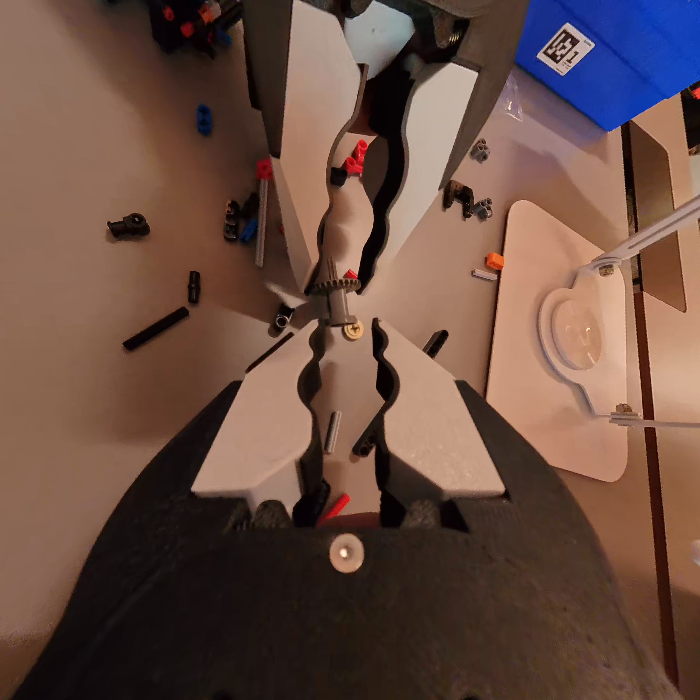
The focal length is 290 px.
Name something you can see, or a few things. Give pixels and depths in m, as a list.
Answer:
- gear [337,286]: 0.149 m
- blue box [606,57]: 0.287 m

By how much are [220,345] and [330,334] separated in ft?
0.202

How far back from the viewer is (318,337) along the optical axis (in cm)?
12.0

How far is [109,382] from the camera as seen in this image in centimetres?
13.3

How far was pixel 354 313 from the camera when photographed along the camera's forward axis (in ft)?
0.616

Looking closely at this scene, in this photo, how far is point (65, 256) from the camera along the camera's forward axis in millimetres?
135

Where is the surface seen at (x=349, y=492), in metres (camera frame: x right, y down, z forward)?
(-0.001, 0.081, 0.167)

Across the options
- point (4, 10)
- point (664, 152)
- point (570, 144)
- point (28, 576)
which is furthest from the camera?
point (664, 152)

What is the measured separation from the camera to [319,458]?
7.8 cm

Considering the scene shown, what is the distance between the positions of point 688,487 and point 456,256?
13.53 inches

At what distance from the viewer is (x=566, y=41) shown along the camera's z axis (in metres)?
0.280

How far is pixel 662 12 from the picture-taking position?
0.249 m

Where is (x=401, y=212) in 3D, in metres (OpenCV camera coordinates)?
(0.024, -0.064, 0.136)

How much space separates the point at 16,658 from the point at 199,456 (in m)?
0.131

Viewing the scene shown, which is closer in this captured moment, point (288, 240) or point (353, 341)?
point (288, 240)

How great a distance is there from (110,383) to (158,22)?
0.190 meters

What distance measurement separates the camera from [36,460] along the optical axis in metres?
0.120
